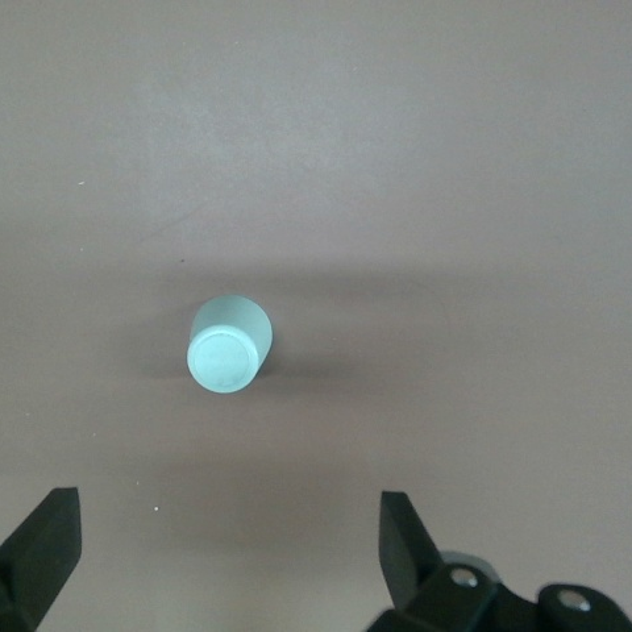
Sideways move to line up with the pale mint-green tumbler at [228, 344], please. Answer in inches.
0.7 inches left
fingertips to the pale mint-green tumbler at [228, 344], forward component along the tool axis only? Answer in inches.
9.3 inches
